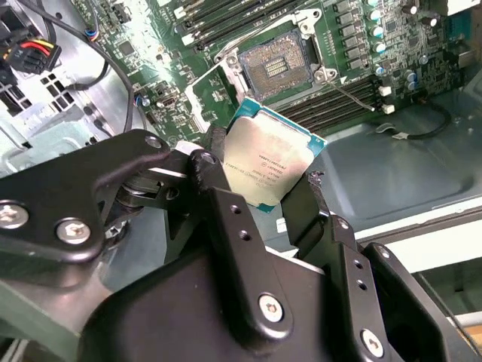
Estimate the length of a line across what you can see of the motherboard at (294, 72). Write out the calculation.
Real size ≈ 32.0 cm
Edge pixels: (125, 72), (462, 72)
Apparent size = 462 − 125 = 337 px
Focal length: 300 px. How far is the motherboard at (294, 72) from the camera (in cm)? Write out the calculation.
Distance = focal length × real size ÷ apparent size = 300 × 32.0 ÷ 337 = 28.5 cm
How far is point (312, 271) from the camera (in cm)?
9.1
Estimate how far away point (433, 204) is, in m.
0.21
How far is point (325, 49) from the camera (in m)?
0.27
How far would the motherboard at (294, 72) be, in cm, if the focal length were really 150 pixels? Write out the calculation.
Distance = focal length × real size ÷ apparent size = 150 × 32.0 ÷ 337 = 14.2 cm
